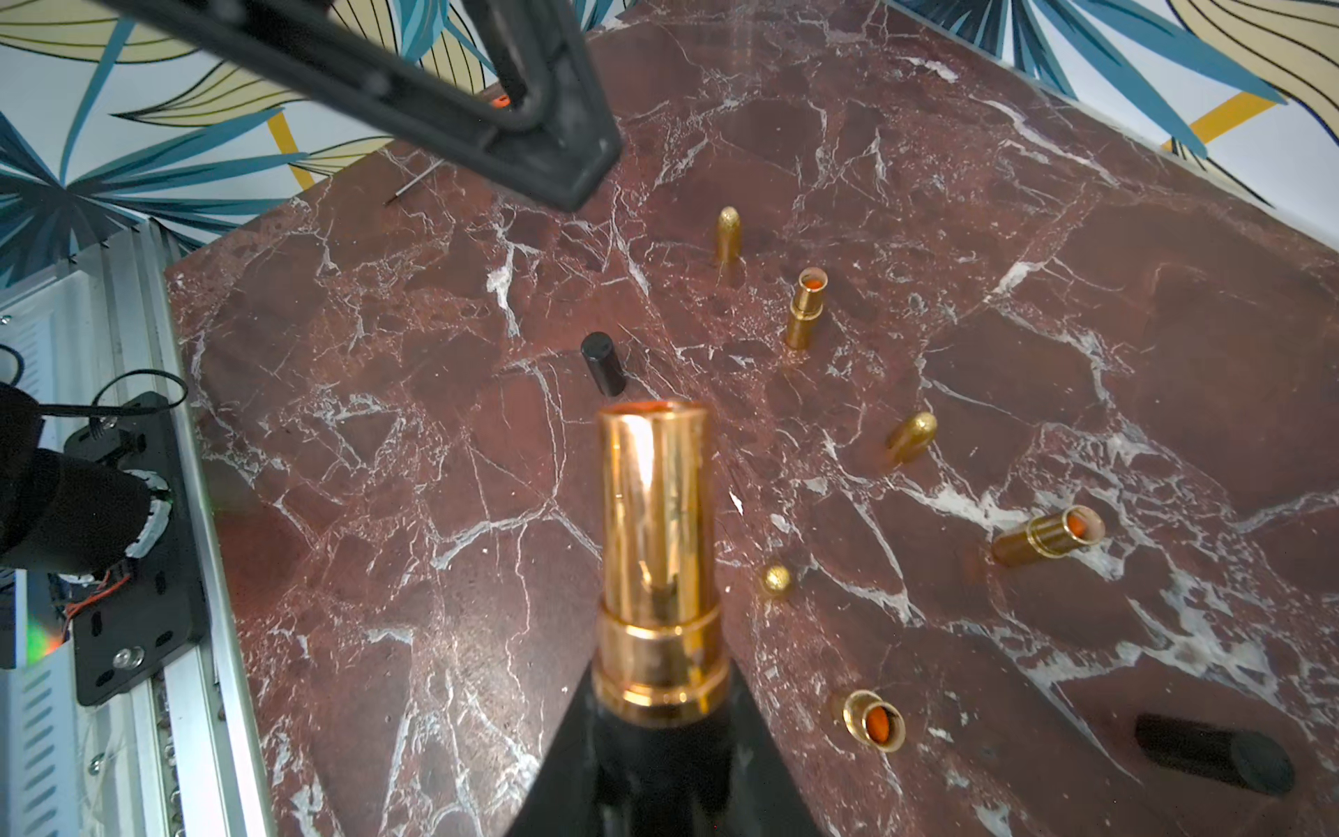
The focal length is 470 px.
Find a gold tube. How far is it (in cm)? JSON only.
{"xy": [1048, 536], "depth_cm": 22.1}
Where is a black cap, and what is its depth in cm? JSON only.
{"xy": [597, 347], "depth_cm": 29.0}
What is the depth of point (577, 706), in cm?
7.9
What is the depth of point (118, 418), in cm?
35.5
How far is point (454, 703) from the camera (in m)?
0.262
